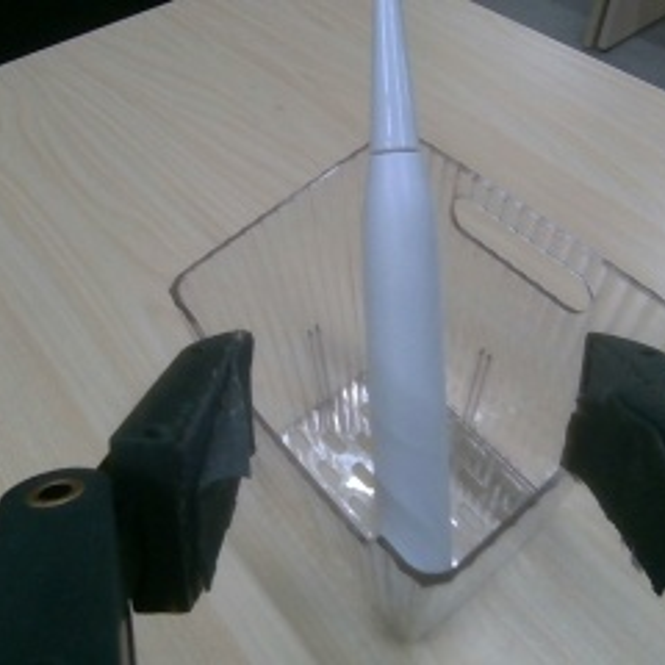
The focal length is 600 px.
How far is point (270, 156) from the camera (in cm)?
37.3
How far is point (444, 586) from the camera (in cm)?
12.3
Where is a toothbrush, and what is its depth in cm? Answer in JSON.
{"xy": [403, 281], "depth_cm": 17.6}
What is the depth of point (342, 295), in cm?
22.7
